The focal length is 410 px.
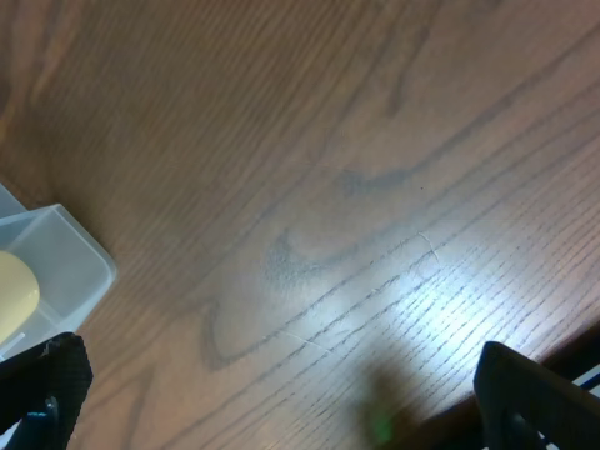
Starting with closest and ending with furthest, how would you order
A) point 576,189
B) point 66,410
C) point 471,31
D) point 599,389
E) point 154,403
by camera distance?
point 66,410 < point 471,31 < point 576,189 < point 599,389 < point 154,403

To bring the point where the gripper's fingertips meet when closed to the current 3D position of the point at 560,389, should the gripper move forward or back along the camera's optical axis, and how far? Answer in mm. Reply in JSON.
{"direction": "back", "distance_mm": 23}

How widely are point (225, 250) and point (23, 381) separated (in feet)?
0.69

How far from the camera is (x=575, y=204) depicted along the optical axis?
10.11 inches

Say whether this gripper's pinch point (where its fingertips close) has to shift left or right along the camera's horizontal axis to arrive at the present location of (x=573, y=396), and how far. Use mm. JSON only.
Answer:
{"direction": "right", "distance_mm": 51}

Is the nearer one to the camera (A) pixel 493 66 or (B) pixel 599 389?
(A) pixel 493 66

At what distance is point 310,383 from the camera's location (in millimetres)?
311

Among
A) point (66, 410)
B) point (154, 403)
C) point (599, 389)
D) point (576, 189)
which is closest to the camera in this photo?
point (66, 410)

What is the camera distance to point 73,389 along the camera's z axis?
8.7 cm

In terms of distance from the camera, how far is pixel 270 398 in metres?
0.32

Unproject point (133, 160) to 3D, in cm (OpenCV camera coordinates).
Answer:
(-11.1, -4.3, 26.2)

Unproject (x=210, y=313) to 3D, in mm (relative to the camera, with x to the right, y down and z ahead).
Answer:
(-66, 65, 296)

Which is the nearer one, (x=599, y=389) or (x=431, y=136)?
(x=431, y=136)

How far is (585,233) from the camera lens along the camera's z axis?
262 millimetres

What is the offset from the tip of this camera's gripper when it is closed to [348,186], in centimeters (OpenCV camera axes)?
(3.6, -5.9, 16.6)

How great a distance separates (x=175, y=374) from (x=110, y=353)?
5.4 centimetres

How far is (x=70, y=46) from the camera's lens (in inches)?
9.51

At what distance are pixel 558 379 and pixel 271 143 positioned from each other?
0.21m

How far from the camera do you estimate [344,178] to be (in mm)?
259

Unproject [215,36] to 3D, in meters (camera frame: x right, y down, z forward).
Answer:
(-0.050, -0.111, 0.236)

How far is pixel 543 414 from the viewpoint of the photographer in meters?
0.07

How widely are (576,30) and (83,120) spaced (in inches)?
11.64

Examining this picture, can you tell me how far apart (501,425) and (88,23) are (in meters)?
0.28

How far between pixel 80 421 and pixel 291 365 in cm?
19.8

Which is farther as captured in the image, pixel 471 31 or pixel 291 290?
pixel 291 290

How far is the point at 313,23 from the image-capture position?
23.2cm

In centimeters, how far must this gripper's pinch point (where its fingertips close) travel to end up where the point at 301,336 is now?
20.9
